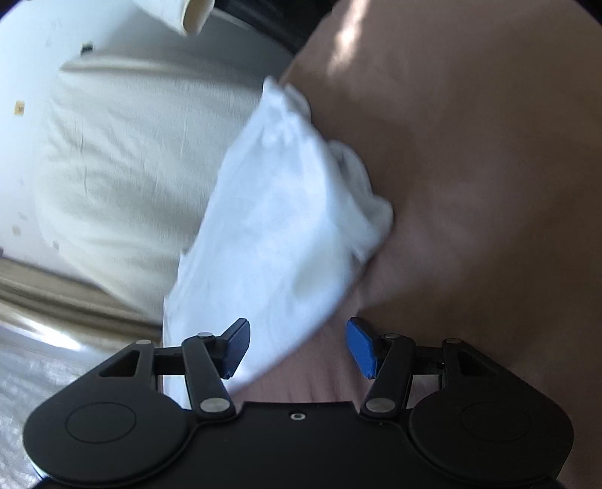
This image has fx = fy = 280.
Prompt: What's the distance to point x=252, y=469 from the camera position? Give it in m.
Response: 0.040 m

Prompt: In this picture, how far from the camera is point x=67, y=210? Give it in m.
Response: 0.552 m

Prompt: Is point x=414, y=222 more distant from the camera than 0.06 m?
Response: yep

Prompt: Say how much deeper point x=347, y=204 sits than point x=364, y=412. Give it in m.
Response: 0.083 m

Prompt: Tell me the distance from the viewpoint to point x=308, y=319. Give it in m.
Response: 0.144 m

